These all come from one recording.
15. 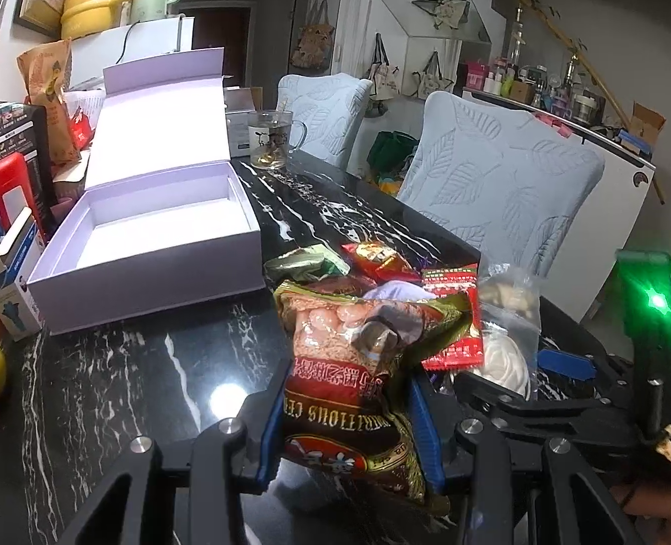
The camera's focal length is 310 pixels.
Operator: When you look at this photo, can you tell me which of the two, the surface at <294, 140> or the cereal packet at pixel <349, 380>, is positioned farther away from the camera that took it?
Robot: surface at <294, 140>
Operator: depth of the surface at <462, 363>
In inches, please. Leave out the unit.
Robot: 7.3
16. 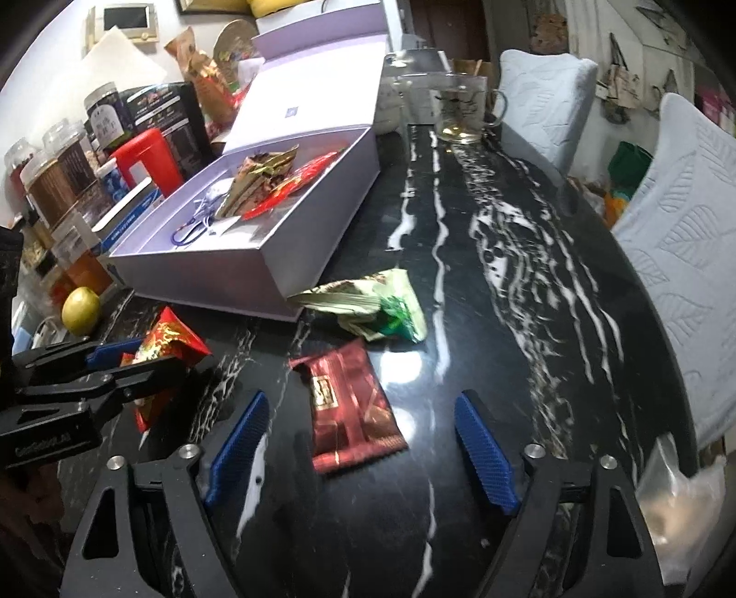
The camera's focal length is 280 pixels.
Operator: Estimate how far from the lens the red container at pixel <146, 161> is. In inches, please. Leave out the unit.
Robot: 10.1
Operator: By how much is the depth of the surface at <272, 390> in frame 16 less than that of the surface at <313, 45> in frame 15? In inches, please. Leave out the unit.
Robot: 67.5
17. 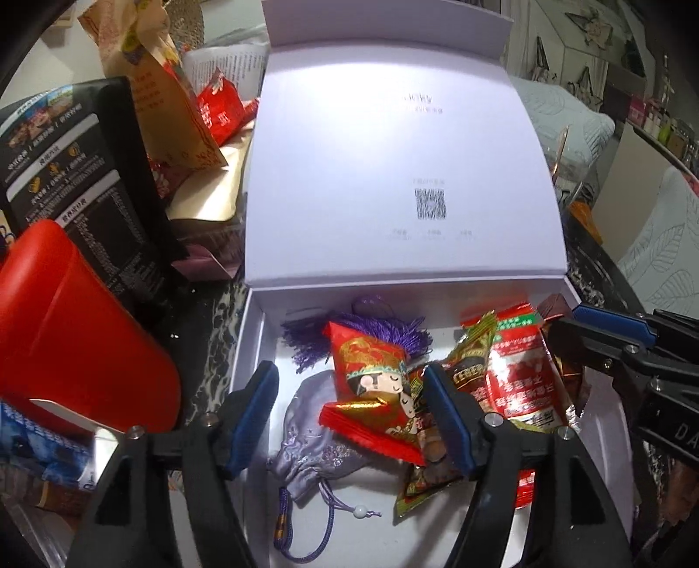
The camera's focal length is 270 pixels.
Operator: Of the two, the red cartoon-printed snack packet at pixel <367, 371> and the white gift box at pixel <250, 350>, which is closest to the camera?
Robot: red cartoon-printed snack packet
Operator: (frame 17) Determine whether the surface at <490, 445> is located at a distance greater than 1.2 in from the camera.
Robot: Yes
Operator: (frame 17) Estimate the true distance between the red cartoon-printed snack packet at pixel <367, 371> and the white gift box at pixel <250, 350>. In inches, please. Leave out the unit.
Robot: 2.7
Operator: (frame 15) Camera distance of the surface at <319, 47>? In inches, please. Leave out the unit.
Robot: 72.3
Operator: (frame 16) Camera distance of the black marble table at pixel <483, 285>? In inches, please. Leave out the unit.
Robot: 6.6
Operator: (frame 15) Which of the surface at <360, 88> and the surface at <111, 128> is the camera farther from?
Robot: surface at <360, 88>
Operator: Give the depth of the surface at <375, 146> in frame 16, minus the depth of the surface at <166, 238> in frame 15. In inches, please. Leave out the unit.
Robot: -1.8
